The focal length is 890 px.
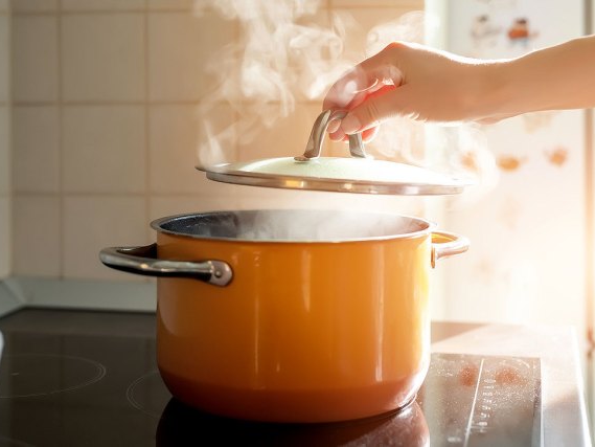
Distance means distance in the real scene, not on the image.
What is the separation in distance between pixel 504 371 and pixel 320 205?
16.5 inches

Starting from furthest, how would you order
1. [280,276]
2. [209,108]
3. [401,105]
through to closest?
1. [209,108]
2. [401,105]
3. [280,276]

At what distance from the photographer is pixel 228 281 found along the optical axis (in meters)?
0.75

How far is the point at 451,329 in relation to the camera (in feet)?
3.91

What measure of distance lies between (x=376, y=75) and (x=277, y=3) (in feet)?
1.16

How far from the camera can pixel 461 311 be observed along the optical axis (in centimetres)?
169

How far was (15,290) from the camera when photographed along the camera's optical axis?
1.38 metres

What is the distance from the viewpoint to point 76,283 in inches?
54.2

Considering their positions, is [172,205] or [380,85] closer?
[380,85]

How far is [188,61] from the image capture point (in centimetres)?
132

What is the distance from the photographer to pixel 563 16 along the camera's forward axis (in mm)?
1600

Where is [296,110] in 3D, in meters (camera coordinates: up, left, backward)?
(0.16, 0.00, -1.29)

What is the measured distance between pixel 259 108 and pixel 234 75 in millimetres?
62

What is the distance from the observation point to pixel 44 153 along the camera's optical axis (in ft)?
4.52

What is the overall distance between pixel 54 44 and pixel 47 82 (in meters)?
0.06

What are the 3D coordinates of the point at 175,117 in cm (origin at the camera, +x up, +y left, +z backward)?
(16, 18, -134)

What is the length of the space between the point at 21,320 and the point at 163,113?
368mm

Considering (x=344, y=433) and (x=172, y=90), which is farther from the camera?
(x=172, y=90)

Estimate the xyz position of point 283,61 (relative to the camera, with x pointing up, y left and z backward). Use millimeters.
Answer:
(233, 20, -1271)

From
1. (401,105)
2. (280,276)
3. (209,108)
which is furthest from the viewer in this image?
(209,108)

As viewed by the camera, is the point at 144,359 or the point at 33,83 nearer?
the point at 144,359

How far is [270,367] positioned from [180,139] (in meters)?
0.66

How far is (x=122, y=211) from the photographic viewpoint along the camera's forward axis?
1364 mm
